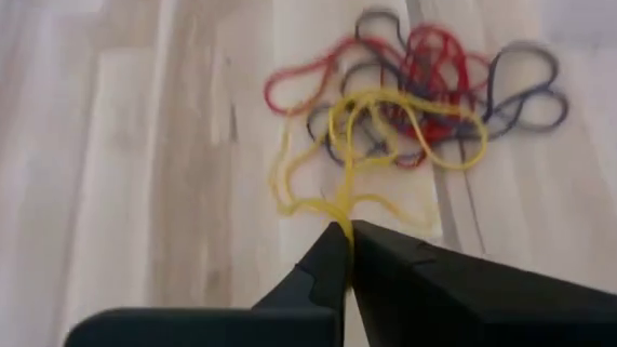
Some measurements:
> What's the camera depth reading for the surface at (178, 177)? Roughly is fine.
0.22 m
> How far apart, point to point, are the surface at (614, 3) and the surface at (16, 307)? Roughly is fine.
0.41 m
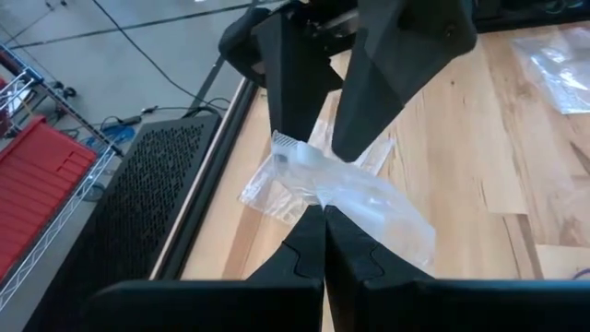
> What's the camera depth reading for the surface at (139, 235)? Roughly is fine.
0.60 m
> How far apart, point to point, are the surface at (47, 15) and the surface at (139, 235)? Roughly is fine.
5.29 m
